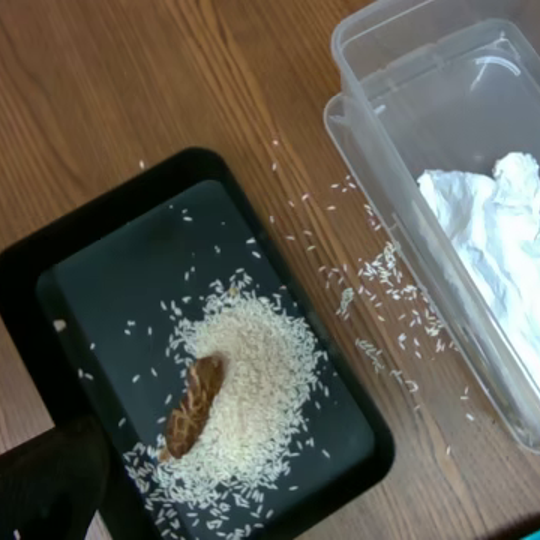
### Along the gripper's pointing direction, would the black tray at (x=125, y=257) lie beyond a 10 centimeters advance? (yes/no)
Yes.

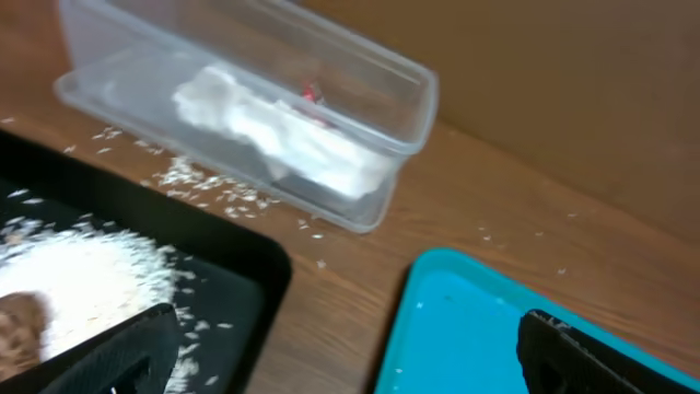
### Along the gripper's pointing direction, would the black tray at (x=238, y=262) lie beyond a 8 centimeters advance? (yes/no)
Yes.

